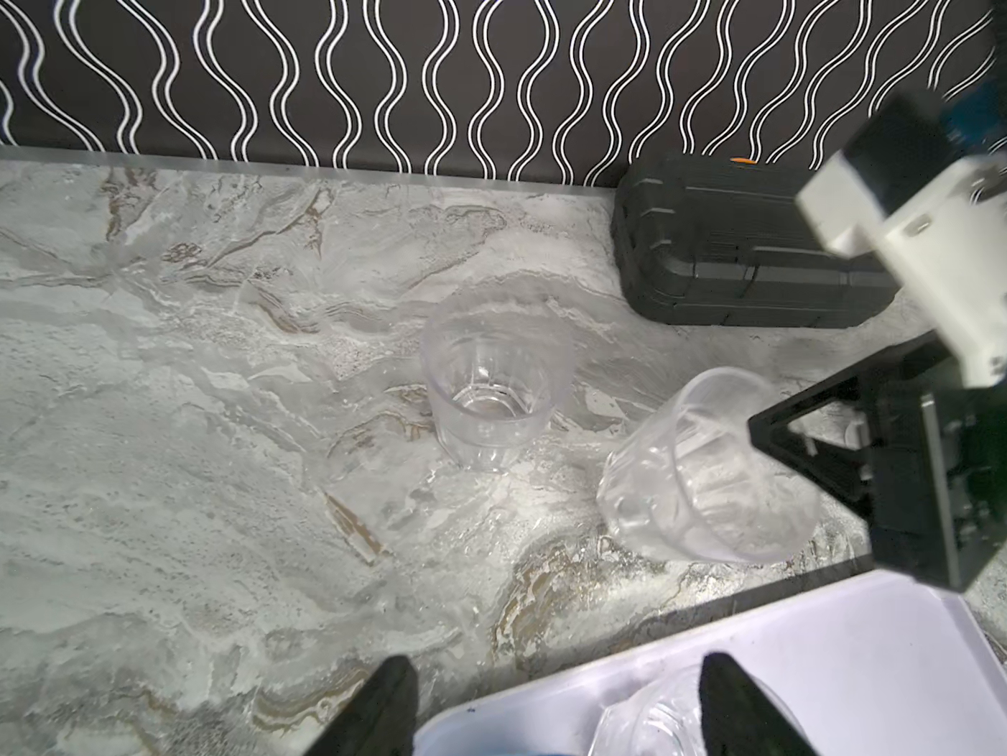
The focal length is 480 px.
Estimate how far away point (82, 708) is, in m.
0.222
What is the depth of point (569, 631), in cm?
28.3
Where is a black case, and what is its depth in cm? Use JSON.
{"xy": [719, 253], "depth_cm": 37.2}
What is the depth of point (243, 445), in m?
0.293
